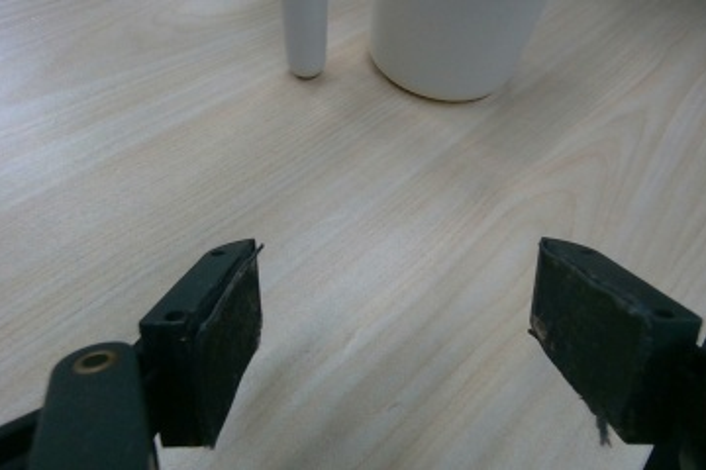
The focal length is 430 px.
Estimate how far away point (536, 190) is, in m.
0.170
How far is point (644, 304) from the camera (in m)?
0.067
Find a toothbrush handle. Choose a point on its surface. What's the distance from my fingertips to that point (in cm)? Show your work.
Where the fingertips would meet: at (401, 263), depth ~ 11.4 cm
Toothbrush handle: at (304, 36), depth ~ 17.1 cm
Ahead = object depth - fingertip depth = 17.1 - 11.4 = 5.7 cm
Right of the fingertips ~ -3.4 cm
Down from the fingertips ~ -8.8 cm
Straight-line distance = sqrt(ahead**2 + right**2 + down**2) = sqrt(5.7**2 + (-3.4)**2 + (-8.8)**2) = 11.0 cm
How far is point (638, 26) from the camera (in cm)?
25.8
